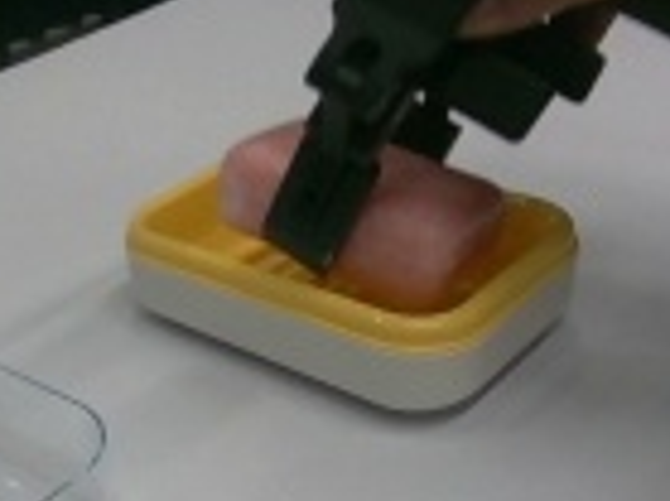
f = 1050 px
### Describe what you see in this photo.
A black gripper is holding a pink bar of soap at a yellow and white soap dish. The dish sits on a pale surface, and the edge of a clear object shows in the lower left corner.

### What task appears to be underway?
Moving a bar of soap into or out of a dish.

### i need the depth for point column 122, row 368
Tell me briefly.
I'd say 0.342 meters.

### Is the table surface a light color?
Yes, the table surface is white or light grey.

